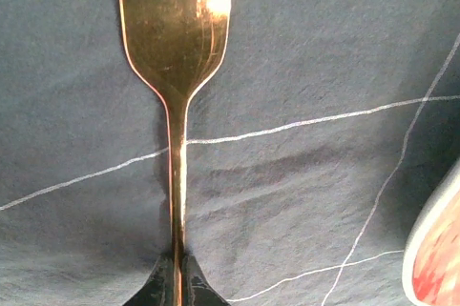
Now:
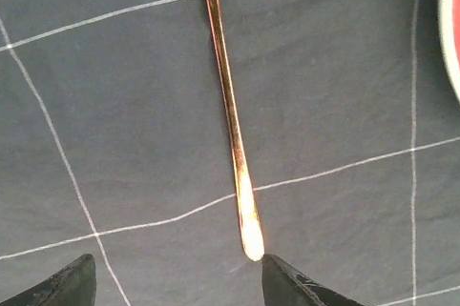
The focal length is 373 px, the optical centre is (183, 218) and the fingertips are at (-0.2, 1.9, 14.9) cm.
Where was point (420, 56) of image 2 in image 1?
[380, 205]
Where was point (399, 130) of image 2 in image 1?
[337, 254]
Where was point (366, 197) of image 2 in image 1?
[290, 298]
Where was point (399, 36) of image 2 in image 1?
[369, 191]
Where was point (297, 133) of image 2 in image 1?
[245, 270]
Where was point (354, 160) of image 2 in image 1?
[289, 277]
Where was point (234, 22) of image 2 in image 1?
[202, 180]
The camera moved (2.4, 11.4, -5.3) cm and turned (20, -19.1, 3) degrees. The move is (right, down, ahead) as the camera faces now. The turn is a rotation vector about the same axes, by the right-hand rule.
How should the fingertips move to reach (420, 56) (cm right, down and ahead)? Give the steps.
Match in image 1: (380, 205)
Lens distortion: small
With the camera's turn undone = (380, 205) rotated by (-20, 19.1, -3) degrees = (604, 339)
Disparity in y = 339 - 56 = 283 px
Pixels from centre = 339 - 218 = 121 px
Depth = (focal length * move down - pixels from centre * move ahead) / disparity = (373 * 11.4 - 121 * (-5.3)) / 283 = (4252.2 - (-641.3)) / 283 = 4893.5 / 283 = 17.3 cm
Right of the camera ≈ 11.2 cm
Down from the camera ≈ -7.6 cm
Offset = (right, down, depth) - fingertips = (11.2, -7.6, 17.3) - (-0.2, 1.9, 14.9) = (11.4, -9.5, 2.4) cm
Between the fingers? no
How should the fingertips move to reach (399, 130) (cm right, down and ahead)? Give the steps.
Match in image 1: (337, 254)
Lens distortion: small
With the camera's turn undone = (337, 254) rotated by (-20, 19.1, -3) degrees = (553, 410)
Disparity in y = 410 - 130 = 280 px
Pixels from centre = 410 - 218 = 192 px
Depth = (focal length * move down - pixels from centre * move ahead) / disparity = (373 * 11.4 - 192 * (-5.3)) / 280 = (4252.2 - (-1017.6)) / 280 = 5269.8 / 280 = 18.8 cm
Right of the camera = (x - centre x) * depth / focal length = (399 - 183) * 18.8 / 373 = 10.9 cm
Down from the camera = (y - centre y) * depth / focal length = (130 - 218) * 18.8 / 373 = -4.4 cm
Offset = (right, down, depth) - fingertips = (10.9, -4.4, 18.8) - (-0.2, 1.9, 14.9) = (11.1, -6.3, 3.9) cm
Between the fingers? no
